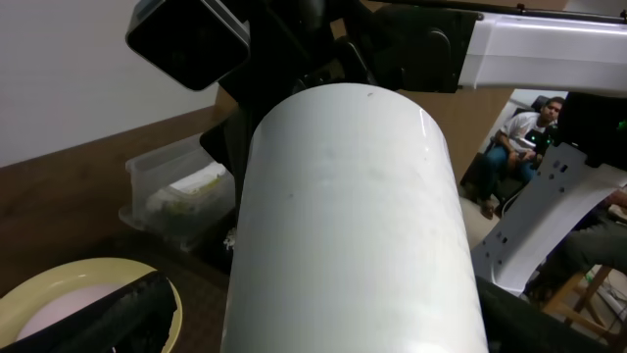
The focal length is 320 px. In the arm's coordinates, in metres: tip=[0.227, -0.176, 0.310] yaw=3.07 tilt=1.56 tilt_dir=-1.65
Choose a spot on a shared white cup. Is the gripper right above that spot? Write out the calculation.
Shared white cup: pixel (342, 226)
Going straight down, the gripper lands: below the image
Gap right in the image ≈ -0.003 m
Gap up in the image ≈ -0.011 m (measured in the arm's xy plane; from this camera angle, the point appears above the landing spot)
Image right, in the arm's axes = (cos(yaw), sin(yaw)) = (cos(3.07), sin(3.07)) = (-0.997, 0.072)
Image up, in the arm's axes = (-sin(yaw), cos(yaw)) = (-0.072, -0.997)
Move = gap right × image right + gap up × image up = -0.003 × (-0.997, 0.072) + (-0.011) × (-0.072, -0.997) = (0.004, 0.011) m
Goal = tip + move = (0.227, -0.176) + (0.004, 0.011) = (0.231, -0.165) m
Distance to move = √(0.004² + 0.011²) = 0.012 m
Lined up (within 0.02 m)? 0.012 < 0.02, so yes
